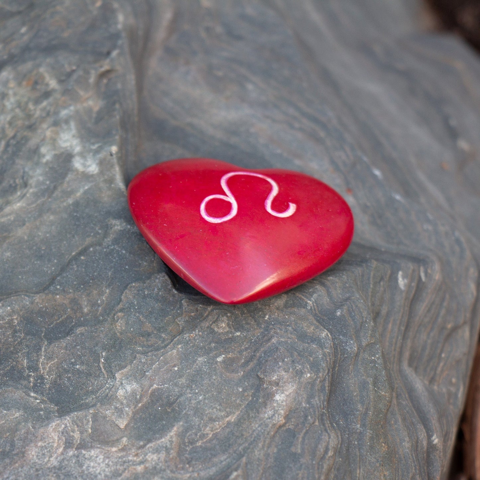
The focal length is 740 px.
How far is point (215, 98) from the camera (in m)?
0.19
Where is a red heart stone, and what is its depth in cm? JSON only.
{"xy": [239, 225], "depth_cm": 14.4}
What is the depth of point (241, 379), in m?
0.14
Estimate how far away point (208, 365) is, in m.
0.14
